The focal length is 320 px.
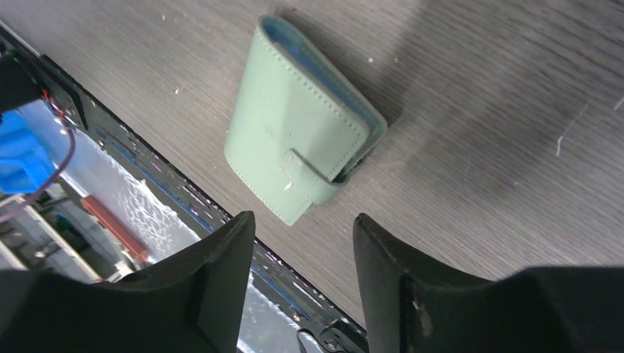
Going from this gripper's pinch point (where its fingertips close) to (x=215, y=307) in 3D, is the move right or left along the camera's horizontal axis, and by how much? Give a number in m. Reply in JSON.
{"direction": "left", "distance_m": 0.023}

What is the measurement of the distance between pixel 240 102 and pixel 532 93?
0.133 metres

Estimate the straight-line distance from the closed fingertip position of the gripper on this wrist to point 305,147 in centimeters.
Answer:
3.6

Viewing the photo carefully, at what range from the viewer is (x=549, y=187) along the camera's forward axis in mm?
121

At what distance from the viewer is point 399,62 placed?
12.9 centimetres

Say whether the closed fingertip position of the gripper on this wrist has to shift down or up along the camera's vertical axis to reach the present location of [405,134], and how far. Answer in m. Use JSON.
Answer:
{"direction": "up", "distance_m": 0.039}

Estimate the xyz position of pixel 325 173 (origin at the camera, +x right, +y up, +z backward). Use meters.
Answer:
(0.009, 0.003, -0.161)

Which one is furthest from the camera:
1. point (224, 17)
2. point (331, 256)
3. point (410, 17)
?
point (331, 256)

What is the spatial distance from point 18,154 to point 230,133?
30.46 inches

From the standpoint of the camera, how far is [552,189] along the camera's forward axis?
12.1 cm

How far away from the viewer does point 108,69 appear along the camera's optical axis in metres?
0.301

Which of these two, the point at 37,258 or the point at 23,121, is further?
the point at 37,258

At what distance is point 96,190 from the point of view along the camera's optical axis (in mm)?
690

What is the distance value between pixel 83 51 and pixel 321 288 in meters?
0.327

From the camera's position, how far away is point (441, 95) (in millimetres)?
127

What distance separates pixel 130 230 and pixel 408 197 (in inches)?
28.56

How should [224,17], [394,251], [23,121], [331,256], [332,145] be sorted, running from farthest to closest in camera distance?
1. [23,121]
2. [331,256]
3. [224,17]
4. [332,145]
5. [394,251]

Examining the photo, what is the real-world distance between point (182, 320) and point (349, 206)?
0.479 ft

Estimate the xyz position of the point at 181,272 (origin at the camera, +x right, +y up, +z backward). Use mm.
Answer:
(-31, -22, -77)

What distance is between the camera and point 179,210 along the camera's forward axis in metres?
0.406

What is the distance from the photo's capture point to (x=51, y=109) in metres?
0.491

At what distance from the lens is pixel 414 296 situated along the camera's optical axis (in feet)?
0.216

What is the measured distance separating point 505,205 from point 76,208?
454.4cm

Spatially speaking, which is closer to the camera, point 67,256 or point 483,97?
point 483,97

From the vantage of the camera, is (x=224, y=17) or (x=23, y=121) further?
(x=23, y=121)

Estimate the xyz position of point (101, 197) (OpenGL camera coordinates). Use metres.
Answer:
(-0.454, -0.037, -0.695)

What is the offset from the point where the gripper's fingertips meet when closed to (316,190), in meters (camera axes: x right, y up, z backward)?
(0.007, 0.013, -0.021)
